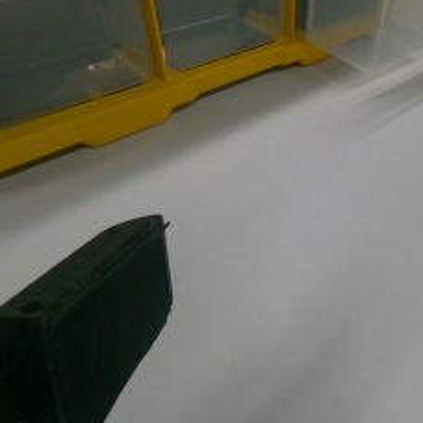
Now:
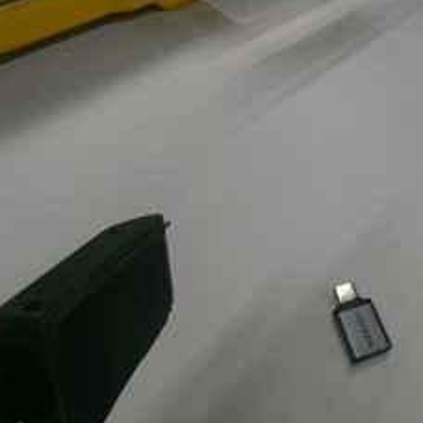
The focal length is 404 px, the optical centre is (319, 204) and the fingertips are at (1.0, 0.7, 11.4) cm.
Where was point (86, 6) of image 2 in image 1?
[263, 61]
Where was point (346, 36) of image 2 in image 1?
out of view
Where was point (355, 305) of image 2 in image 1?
out of view
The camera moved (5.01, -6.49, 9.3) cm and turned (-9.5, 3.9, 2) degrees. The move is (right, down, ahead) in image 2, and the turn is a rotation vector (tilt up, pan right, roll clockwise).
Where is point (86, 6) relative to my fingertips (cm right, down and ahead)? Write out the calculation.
Same point in image 1: (263, 61)
Lens distortion: small
Without the rotation = (263, 61) rotated by (9.5, -3.9, -2) degrees = (222, -20)
Disparity in x = 222 - 86 = 136 px
Pixels from centre = 222 - 319 = -97 px
Depth = (focal length * move right - pixels from centre * move ahead) / disparity = (404 * 5.01 - (-97) * 9.3) / 136 = (2024.04 - (-902.1)) / 136 = 2926.14 / 136 = 21.5 cm
Right of the camera ≈ -12.6 cm
Down from the camera ≈ -10.7 cm
Offset = (right, down, depth) - fingertips = (-12.6, -10.7, 21.5) - (1.0, 0.7, 11.4) = (-13.6, -11.4, 10.1) cm
Between the fingers? no
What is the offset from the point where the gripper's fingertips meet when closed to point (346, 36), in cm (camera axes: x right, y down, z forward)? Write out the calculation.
Same point in image 1: out of view, so can't triangulate
Estimated depth ≈ 25.1 cm
Right of the camera = (x - centre x) * depth / focal length = (346 - 319) * 25.1 / 404 = 1.7 cm
Down from the camera = (y - centre y) * depth / focal length = (36 - 204) * 25.1 / 404 = -10.4 cm
Offset = (right, down, depth) - fingertips = (1.7, -10.4, 25.1) - (1.0, 0.7, 11.4) = (0.7, -11.1, 13.7) cm
Between the fingers? no
